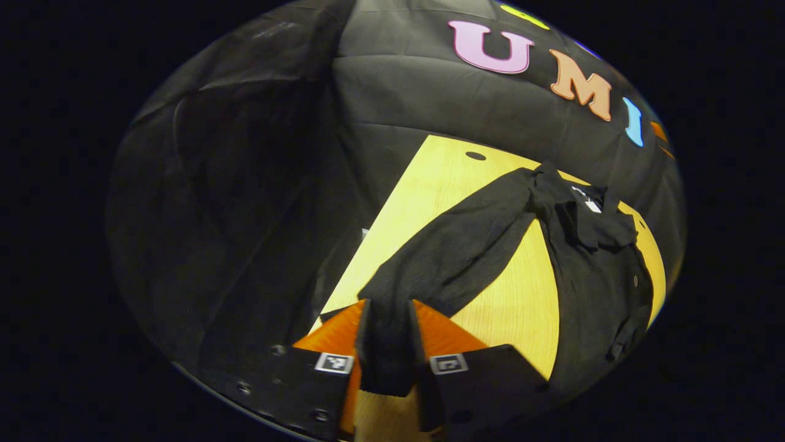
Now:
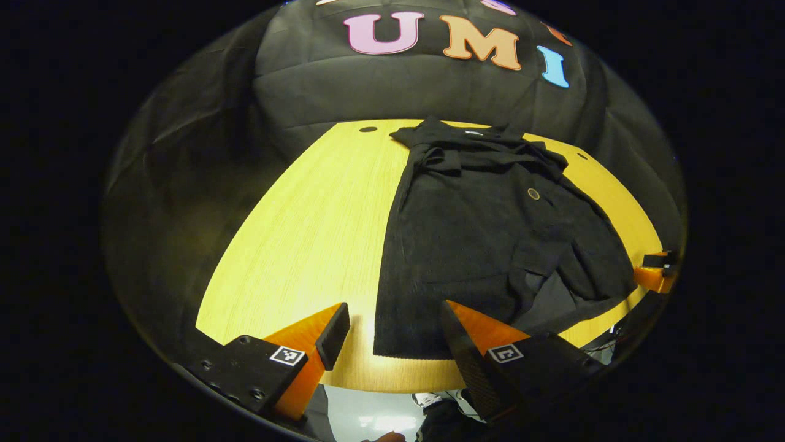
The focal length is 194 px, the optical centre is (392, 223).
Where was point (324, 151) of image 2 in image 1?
[440, 171]
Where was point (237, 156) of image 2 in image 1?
[299, 142]
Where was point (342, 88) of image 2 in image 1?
[441, 95]
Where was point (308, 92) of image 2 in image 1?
[400, 89]
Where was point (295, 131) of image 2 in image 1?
[376, 130]
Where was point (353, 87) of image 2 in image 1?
[454, 97]
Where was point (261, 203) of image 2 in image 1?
[369, 239]
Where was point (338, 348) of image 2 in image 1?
on the gripper
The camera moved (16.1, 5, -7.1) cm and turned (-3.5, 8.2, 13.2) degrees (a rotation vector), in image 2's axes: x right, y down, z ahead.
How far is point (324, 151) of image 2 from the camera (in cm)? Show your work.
Same point in image 1: (440, 171)
Lens distortion: too large to triangulate
Depth by eye ≈ 38.6 cm
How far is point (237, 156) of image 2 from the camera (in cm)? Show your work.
Same point in image 1: (299, 142)
Lens distortion: too large to triangulate
Depth by eye ≈ 49.0 cm
